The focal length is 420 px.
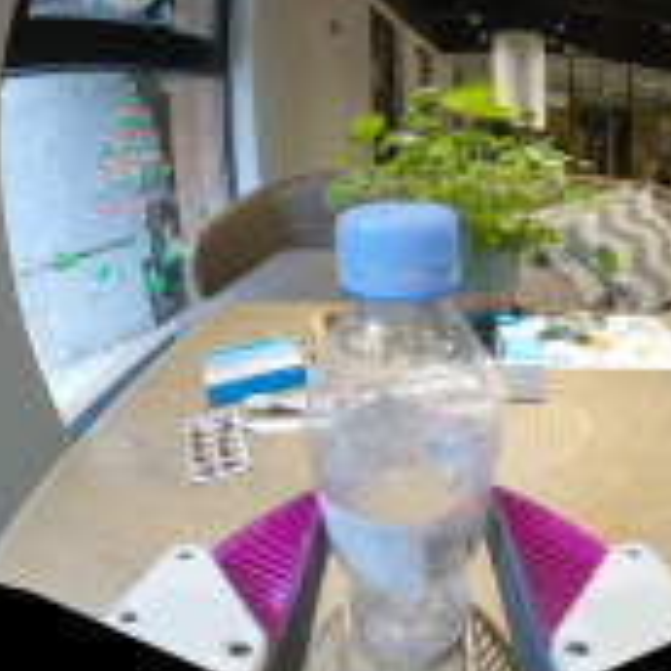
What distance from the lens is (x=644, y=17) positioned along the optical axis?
2782 millimetres

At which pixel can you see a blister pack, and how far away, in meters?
(216,444), 0.365 meters

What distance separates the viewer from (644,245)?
999mm

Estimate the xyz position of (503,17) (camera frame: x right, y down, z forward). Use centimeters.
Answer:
(182.0, -388.2, 374.3)

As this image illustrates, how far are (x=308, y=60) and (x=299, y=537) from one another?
2505 millimetres

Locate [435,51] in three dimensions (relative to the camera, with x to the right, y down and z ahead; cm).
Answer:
(126.2, -414.3, 504.0)

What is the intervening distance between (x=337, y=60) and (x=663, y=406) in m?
2.88

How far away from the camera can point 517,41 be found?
12.558 ft

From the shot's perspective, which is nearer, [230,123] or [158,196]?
[158,196]

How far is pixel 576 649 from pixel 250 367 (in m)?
0.40

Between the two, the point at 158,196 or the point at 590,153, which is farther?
the point at 590,153

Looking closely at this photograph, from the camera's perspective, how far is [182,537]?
26.9 centimetres

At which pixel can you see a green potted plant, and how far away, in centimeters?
(469,167), 40.3 centimeters

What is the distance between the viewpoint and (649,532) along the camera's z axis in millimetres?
208

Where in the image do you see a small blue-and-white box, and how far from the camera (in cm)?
[255, 371], 42.1 cm

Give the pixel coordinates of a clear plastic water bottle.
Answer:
[406, 444]

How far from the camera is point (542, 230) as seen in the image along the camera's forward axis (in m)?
0.49

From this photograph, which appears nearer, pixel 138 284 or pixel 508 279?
pixel 508 279

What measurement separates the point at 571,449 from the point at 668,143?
6.82 meters

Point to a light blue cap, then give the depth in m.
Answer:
(401, 255), 0.088 m

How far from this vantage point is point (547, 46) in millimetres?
4207

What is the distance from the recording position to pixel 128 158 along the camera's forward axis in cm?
117.1
